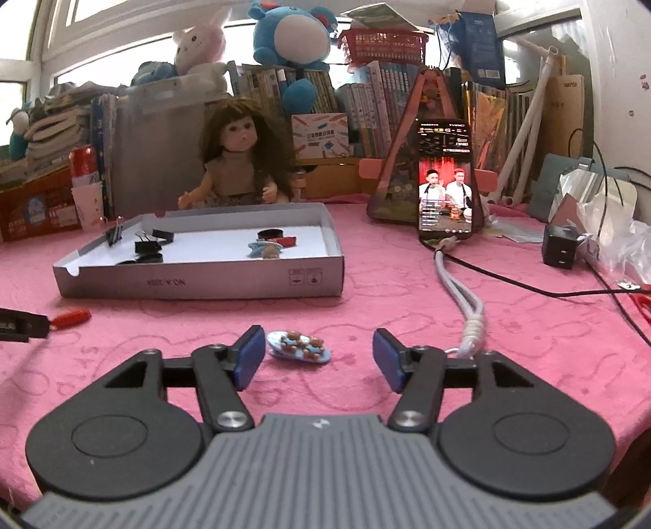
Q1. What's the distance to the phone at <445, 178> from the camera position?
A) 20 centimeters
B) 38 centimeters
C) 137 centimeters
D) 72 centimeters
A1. B)

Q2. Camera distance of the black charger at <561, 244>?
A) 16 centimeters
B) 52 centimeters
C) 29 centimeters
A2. C)

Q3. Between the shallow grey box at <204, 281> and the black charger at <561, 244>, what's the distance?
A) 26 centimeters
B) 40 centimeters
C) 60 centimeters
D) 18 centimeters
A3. B)

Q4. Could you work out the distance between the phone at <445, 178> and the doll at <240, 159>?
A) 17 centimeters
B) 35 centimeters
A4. B)

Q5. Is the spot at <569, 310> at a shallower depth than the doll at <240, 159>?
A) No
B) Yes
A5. B)

